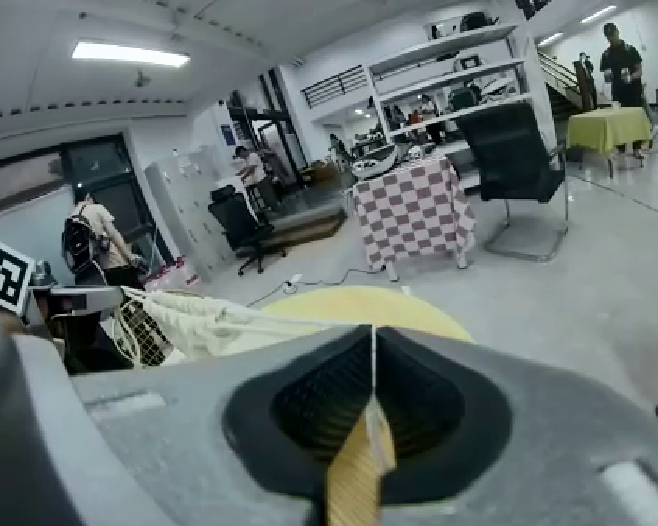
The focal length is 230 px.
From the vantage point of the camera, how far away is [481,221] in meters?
1.81

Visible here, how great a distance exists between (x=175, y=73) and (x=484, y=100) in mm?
3996

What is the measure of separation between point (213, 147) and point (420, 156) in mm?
3677

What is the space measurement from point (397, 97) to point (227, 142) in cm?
360.1

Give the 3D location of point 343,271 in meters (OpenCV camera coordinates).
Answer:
(0.124, 0.079, 2.141)

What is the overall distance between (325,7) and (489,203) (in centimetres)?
313.5

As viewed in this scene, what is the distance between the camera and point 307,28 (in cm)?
225.6

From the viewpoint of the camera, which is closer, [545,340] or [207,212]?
[545,340]

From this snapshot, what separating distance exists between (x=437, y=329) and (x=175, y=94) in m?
4.55

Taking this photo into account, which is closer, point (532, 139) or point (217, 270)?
point (532, 139)

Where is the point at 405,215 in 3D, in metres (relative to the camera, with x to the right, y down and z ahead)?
(0.470, -0.287, 1.382)

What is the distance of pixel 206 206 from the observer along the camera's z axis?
3.44m

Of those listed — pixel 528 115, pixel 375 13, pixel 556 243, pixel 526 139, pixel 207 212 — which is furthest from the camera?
pixel 207 212

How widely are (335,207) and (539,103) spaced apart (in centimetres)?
316.5

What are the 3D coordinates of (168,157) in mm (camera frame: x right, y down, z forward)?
(-2336, -1355, 2897)

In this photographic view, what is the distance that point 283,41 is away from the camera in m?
2.41

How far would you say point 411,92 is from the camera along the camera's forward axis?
2.05 meters

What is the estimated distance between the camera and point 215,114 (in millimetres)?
3972

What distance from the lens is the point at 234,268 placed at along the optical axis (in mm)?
3425

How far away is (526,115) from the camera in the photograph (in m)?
0.75

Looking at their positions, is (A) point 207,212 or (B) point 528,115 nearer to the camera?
(B) point 528,115

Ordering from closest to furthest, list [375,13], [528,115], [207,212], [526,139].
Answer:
[528,115] → [526,139] → [375,13] → [207,212]

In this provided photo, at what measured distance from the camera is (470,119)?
3.290 ft
